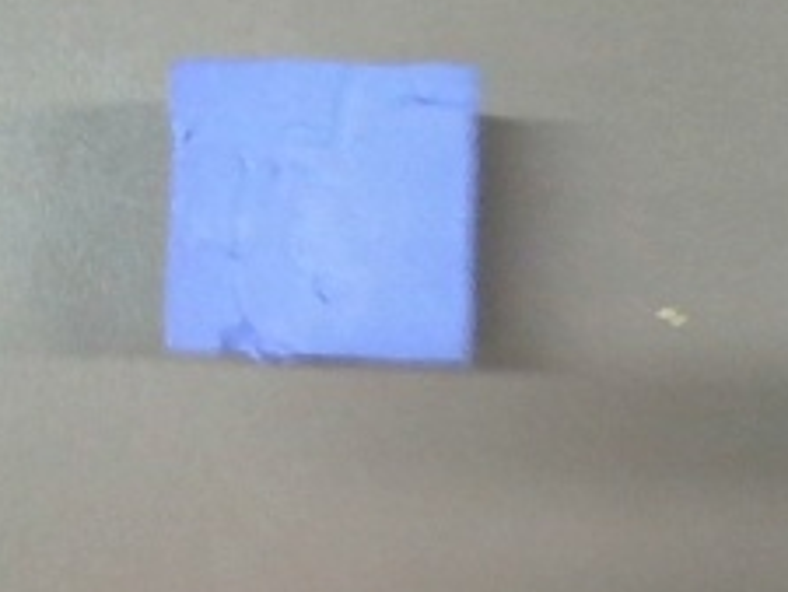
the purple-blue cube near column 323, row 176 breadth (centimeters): 6.1
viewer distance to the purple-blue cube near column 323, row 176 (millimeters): 273
